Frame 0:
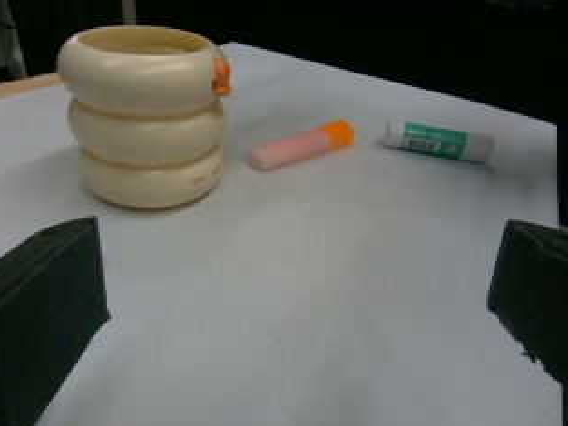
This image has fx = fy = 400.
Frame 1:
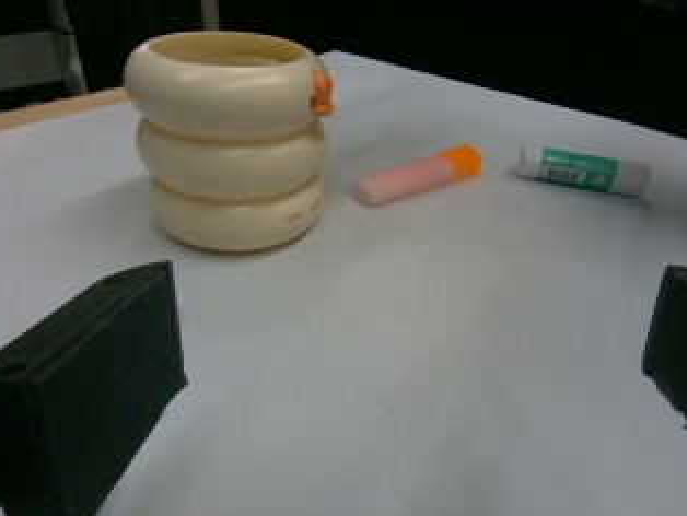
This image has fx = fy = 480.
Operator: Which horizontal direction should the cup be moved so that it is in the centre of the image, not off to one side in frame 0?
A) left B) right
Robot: B
